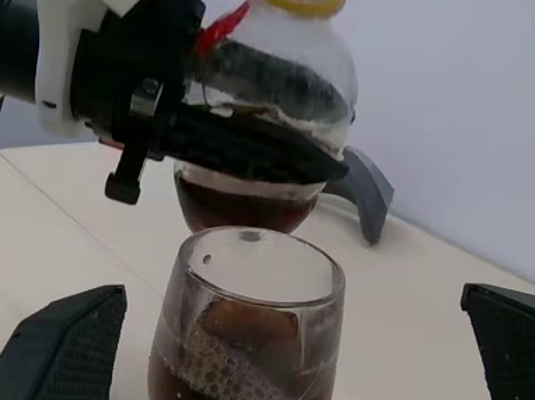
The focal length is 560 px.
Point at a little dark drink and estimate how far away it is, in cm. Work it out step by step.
Position in the image: (226, 203)
Edge pixels: (179, 201), (301, 221)
Size in the image = sqrt((301 - 179)**2 + (221 - 201)**2) = 124 px
Physical size ~ 5.2 cm
Distance from the camera = focal length * physical size / size in the image = 560 * 5.2 / 124 = 23.5 cm
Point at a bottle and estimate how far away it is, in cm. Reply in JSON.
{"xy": [269, 84], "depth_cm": 19.6}
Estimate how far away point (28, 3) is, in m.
0.20
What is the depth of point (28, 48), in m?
0.20
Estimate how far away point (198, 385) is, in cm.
17.0
